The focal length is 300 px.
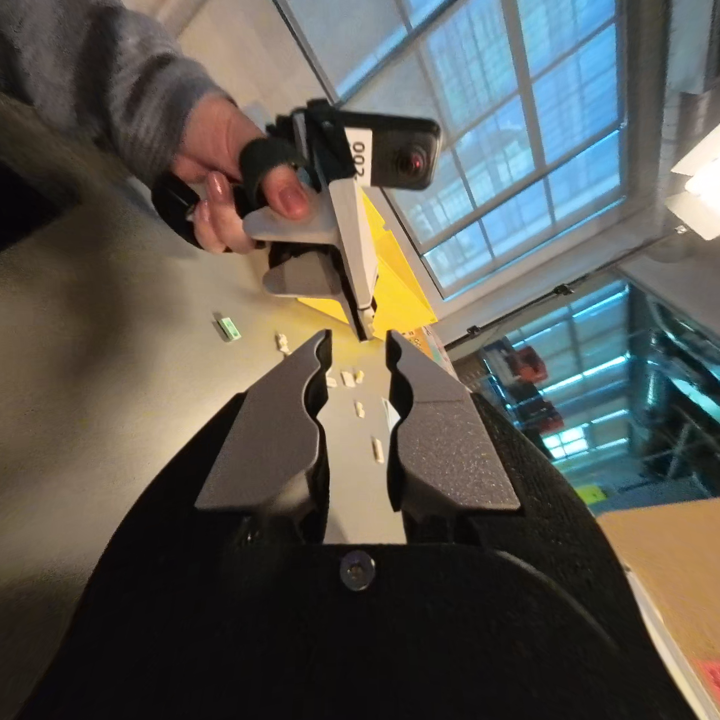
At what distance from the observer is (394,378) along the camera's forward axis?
10.9 cm

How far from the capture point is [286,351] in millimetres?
261

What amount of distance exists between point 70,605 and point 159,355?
0.343ft

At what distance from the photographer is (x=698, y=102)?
1946 mm

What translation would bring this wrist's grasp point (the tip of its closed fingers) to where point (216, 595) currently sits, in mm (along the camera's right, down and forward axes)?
(-22, 50, -106)

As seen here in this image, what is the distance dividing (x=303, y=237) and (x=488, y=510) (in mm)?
134

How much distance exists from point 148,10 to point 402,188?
8.908ft

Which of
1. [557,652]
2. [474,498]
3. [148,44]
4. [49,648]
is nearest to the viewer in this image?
[557,652]

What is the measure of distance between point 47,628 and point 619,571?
0.485 feet

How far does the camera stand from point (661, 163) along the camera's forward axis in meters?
2.36

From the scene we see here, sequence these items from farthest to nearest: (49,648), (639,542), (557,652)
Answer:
(639,542), (49,648), (557,652)

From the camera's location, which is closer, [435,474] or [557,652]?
[557,652]

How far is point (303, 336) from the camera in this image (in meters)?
0.31

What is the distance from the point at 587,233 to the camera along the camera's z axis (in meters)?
3.28

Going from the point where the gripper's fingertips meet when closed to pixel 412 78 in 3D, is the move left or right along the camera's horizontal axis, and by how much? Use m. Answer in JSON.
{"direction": "right", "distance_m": 0.407}

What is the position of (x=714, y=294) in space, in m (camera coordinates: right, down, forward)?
(2.954, -0.541, 2.514)

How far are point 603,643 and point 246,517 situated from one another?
6.2 cm

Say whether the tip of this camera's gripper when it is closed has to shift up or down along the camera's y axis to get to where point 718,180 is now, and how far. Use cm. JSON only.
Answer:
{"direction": "up", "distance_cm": 46.1}

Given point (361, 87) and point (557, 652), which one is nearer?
point (557, 652)

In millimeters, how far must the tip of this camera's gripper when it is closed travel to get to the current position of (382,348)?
385

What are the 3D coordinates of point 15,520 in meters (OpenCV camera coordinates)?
(-0.106, 0.050, 0.093)

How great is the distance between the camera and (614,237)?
314.7 cm

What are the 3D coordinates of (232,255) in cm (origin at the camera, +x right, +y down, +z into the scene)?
(-11.2, -9.1, 26.5)

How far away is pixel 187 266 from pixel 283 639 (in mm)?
226

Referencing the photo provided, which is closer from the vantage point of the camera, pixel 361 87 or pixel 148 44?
pixel 148 44

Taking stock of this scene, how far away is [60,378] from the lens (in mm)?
119

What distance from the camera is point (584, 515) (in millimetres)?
62
